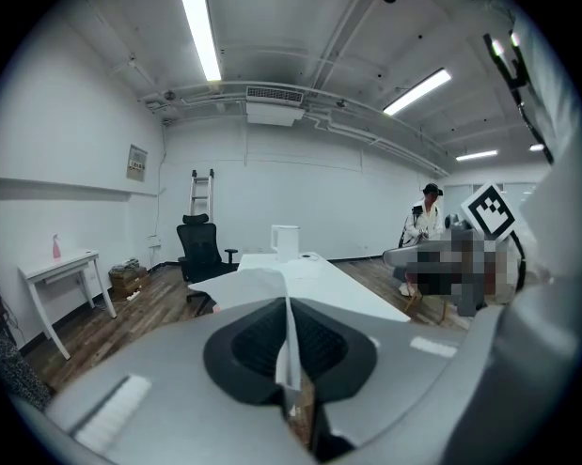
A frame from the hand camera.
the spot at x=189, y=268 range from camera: 1.3 meters
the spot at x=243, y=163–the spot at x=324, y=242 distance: 2.1 meters
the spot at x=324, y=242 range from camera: 2.7 meters
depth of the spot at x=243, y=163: 2.2 meters
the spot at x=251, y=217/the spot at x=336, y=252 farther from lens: The spot at x=336, y=252
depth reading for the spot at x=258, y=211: 2.4 meters
